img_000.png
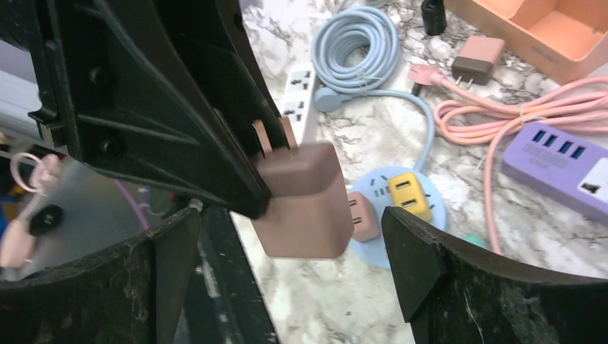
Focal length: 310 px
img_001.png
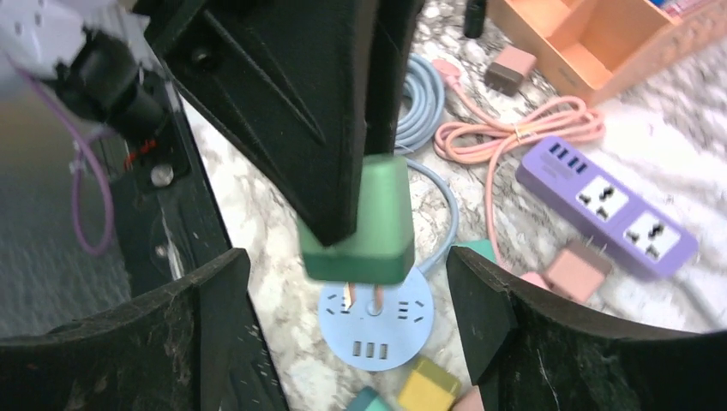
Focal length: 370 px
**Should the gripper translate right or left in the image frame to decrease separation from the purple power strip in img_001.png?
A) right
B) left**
A) right

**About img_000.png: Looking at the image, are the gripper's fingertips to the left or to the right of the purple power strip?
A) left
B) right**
A) left

